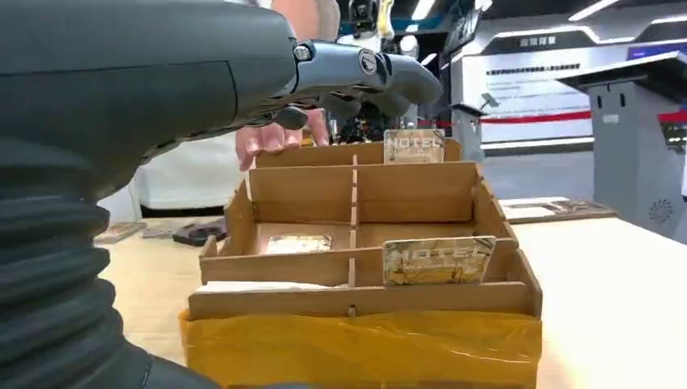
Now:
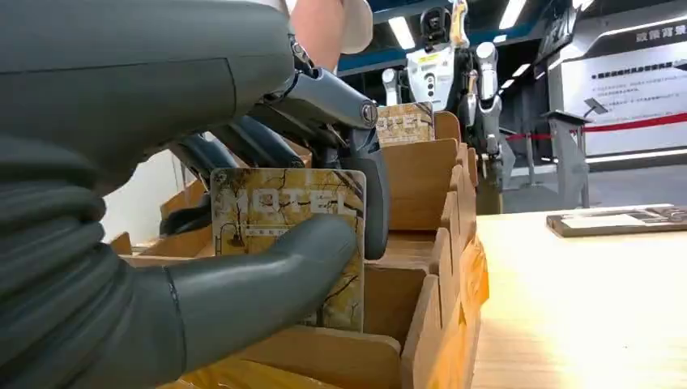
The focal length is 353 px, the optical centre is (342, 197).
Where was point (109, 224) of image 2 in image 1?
hidden
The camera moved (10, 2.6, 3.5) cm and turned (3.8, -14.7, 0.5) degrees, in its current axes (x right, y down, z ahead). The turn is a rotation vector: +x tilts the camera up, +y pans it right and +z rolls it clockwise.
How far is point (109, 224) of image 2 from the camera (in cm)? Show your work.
Same point in image 1: hidden, so can't triangulate
Estimated depth ~ 56.1 cm
